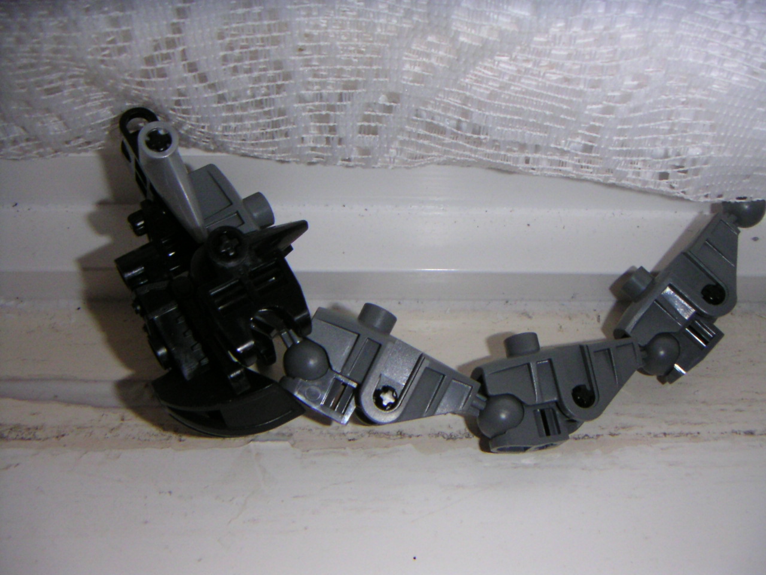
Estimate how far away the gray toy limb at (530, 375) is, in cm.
19.4
